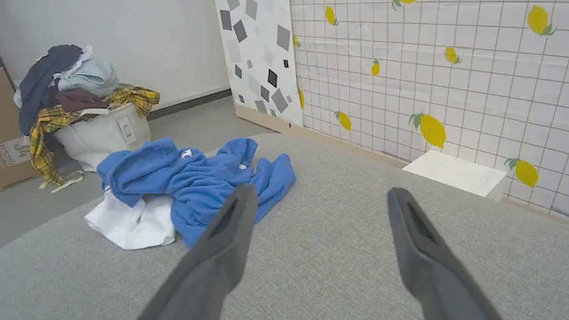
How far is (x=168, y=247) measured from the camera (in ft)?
1.195

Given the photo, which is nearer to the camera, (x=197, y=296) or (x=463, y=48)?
(x=197, y=296)

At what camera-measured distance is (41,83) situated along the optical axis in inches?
48.93

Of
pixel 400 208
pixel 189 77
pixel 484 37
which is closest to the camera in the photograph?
pixel 400 208

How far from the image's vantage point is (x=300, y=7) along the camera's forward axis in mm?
1129

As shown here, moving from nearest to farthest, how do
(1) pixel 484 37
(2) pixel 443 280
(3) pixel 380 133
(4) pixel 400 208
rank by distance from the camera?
(2) pixel 443 280
(4) pixel 400 208
(1) pixel 484 37
(3) pixel 380 133

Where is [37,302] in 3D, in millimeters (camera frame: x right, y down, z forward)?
(-243, 140, 334)

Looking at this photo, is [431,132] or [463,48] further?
[431,132]

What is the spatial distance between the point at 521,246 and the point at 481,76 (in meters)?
0.597

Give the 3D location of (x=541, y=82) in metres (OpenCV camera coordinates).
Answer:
(0.553, -0.168, 0.665)

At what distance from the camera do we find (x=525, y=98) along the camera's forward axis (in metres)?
0.700

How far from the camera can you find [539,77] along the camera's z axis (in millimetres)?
666

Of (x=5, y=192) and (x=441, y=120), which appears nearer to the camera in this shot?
(x=441, y=120)

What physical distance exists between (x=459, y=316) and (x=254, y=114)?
161.0cm

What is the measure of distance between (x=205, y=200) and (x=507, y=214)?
0.330 meters

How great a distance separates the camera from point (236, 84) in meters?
1.655

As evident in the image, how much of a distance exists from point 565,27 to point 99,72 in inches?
57.90

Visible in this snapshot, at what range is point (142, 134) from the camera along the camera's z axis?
148.5 centimetres

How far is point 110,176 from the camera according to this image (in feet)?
1.245

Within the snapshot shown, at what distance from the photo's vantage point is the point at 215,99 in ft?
7.039

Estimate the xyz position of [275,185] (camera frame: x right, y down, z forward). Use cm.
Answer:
(-1.0, 3.1, 40.4)

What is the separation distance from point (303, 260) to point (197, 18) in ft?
6.178

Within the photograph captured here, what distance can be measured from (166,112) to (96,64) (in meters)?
0.622
